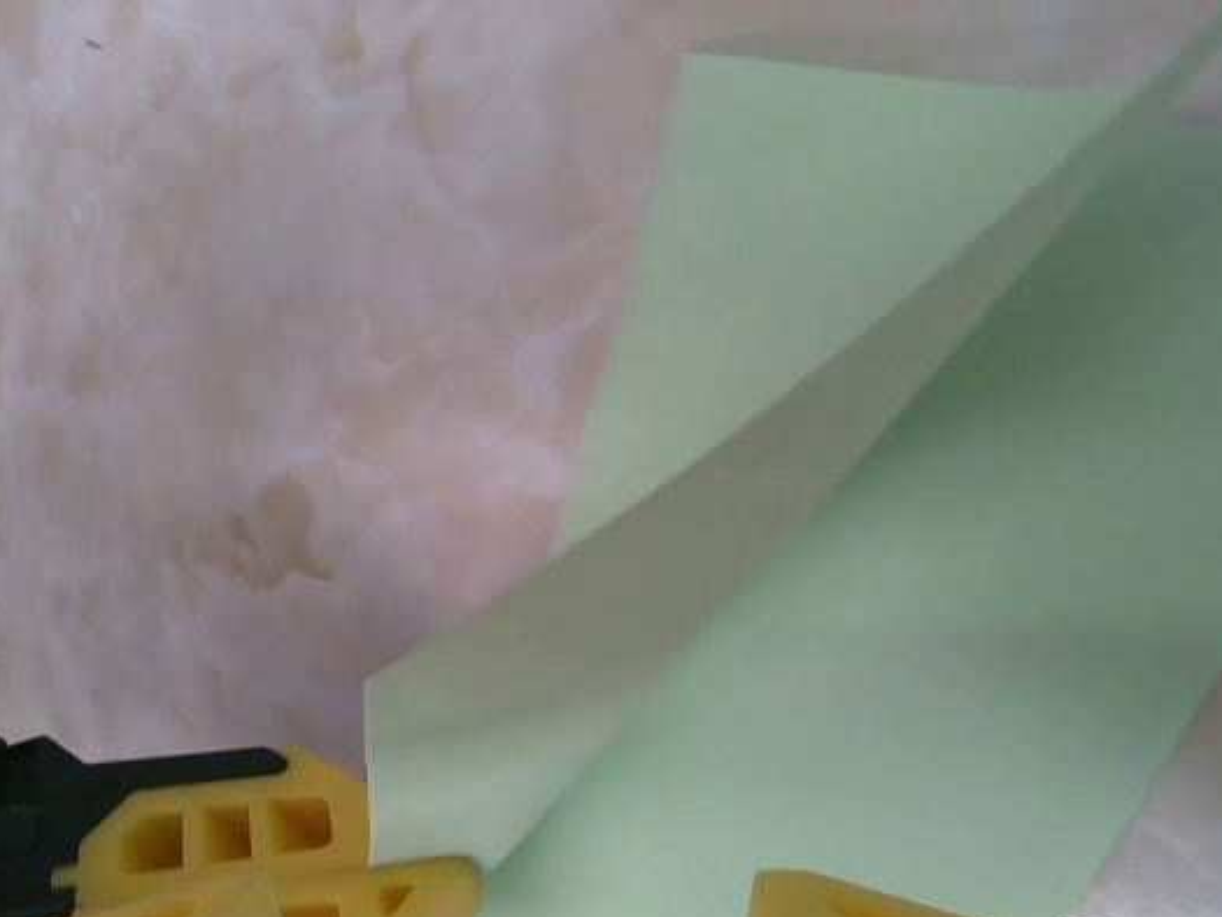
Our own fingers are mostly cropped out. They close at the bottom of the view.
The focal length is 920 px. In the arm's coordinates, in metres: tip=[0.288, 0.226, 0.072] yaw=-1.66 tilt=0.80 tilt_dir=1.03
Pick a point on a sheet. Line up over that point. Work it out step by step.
Sheet: at (883, 608)
Going straight down, the gripper lands at: (801, 757)
Gap right in the picture ≈ 0.011 m
Gap up in the picture ≈ 0.024 m
Picture right, in the arm's axes = (cos(yaw), sin(yaw)) = (cos(-1.66), sin(-1.66)) = (-0.089, -0.996)
Picture up, in the arm's axes = (-sin(yaw), cos(yaw)) = (0.996, -0.089)
Move = gap right * picture right + gap up * picture up = 0.011 * (-0.089, -0.996) + 0.024 * (0.996, -0.089) = (0.023, -0.013) m
Target = tip + move = (0.288, 0.226) + (0.023, -0.013) = (0.311, 0.213) m
Distance to move = sqrt(0.023^2 + (-0.013)^2) = 0.026 m
Lined up before the move (within 0.02 m)? 0.026 >= 0.02, so no
